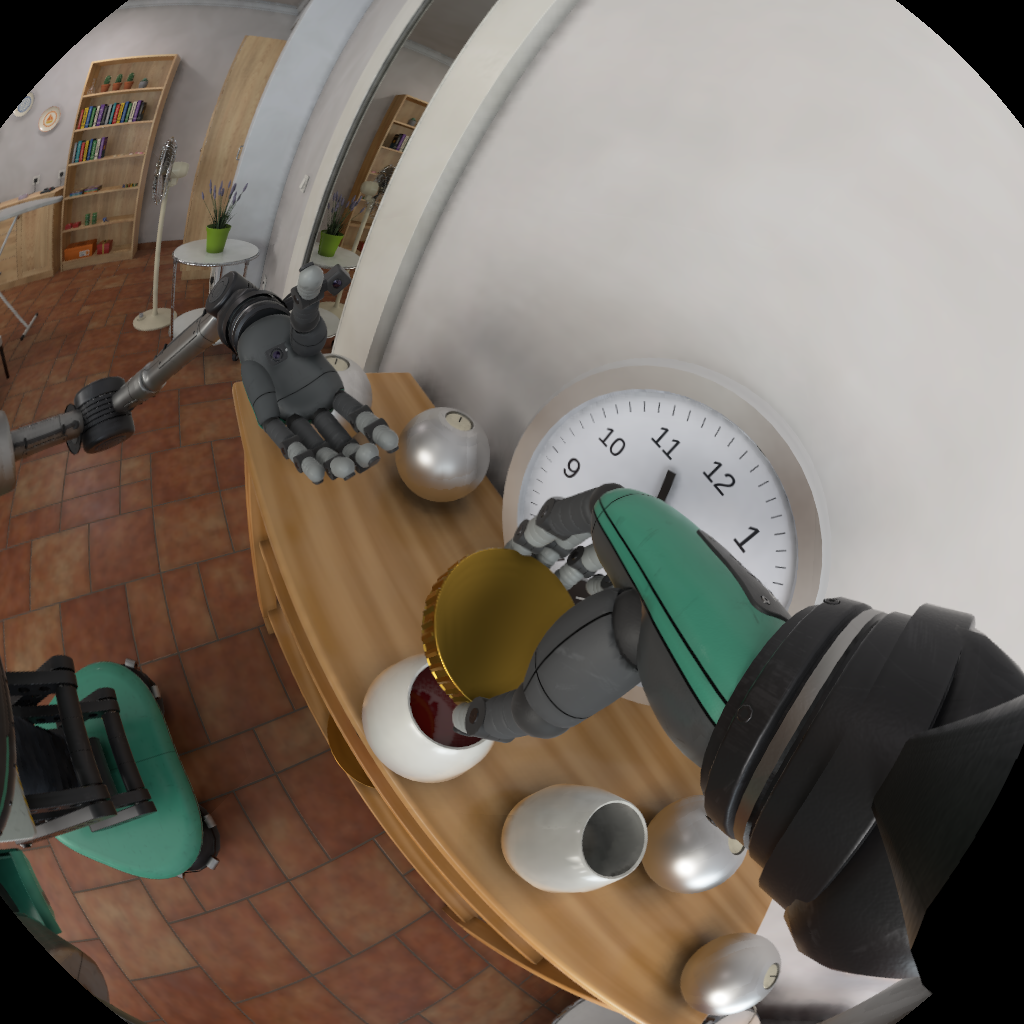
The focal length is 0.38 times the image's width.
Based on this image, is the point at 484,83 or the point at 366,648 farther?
the point at 484,83

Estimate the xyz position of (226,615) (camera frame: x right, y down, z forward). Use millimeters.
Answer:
(-923, 334, 978)

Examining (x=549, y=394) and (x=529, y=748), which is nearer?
(x=529, y=748)

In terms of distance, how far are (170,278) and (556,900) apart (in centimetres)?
388.5

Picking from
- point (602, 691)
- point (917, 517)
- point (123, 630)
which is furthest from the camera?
point (123, 630)

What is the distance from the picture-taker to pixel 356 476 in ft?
1.577

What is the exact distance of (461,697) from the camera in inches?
6.24

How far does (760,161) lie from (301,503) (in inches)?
26.36

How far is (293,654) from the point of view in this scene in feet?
2.846

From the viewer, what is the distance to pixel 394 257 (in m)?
0.641

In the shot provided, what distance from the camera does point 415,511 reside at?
493 millimetres

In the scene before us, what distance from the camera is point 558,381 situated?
19.83 inches

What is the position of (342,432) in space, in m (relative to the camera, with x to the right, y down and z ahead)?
(-0.126, -0.059, 0.264)

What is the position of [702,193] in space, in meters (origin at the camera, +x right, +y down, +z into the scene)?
(0.217, -0.363, 0.295)

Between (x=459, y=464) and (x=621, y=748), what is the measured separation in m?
0.402

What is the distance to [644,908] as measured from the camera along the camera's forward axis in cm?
25.5

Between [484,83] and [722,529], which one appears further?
[484,83]

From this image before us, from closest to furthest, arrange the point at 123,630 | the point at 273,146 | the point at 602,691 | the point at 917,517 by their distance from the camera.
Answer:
1. the point at 602,691
2. the point at 917,517
3. the point at 123,630
4. the point at 273,146

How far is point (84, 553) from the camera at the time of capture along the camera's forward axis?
74.3cm

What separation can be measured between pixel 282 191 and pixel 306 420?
232.9 centimetres

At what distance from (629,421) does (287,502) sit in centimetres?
38.5

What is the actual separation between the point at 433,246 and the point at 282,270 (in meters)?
1.367

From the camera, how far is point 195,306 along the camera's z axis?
5.751ft
